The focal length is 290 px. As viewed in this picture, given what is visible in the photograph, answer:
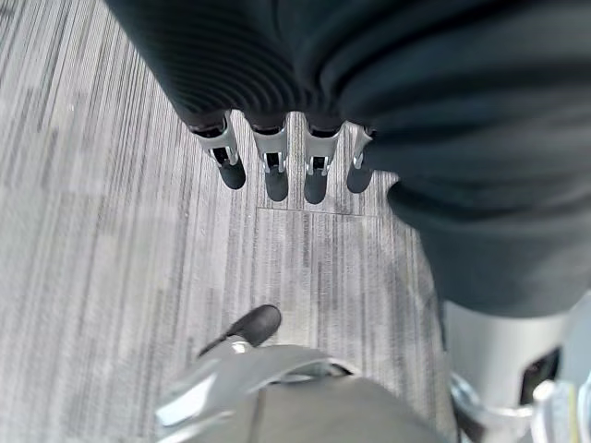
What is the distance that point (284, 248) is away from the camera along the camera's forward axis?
58.2 cm

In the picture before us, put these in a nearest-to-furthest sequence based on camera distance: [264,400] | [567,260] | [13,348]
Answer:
[567,260], [264,400], [13,348]

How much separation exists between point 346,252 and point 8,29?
0.81 meters

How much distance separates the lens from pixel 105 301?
20.12 inches

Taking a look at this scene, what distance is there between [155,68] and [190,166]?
1.794ft

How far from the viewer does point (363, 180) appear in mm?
175

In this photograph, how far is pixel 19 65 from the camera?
1.791ft

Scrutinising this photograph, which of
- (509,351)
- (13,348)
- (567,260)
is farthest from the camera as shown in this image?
(13,348)

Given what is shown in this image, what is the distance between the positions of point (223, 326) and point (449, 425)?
491 mm

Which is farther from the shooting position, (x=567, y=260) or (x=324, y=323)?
(x=324, y=323)

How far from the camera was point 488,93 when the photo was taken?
45 millimetres

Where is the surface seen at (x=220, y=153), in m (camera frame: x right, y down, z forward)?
(-0.042, -0.044, 0.149)

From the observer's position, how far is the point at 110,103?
0.57 meters

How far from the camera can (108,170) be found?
54.8 centimetres

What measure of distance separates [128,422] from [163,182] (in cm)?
42.7

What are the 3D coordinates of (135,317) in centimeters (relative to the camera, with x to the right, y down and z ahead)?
(-29.5, 14.1, 51.5)

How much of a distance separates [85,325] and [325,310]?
1.400 feet

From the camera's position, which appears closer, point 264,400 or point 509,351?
point 509,351

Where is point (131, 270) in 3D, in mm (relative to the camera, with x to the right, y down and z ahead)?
(-309, 59, 527)

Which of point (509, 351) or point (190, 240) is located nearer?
point (509, 351)

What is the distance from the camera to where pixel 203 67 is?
0.07 m

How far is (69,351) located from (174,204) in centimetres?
30.3

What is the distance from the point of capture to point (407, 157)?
0.205 feet
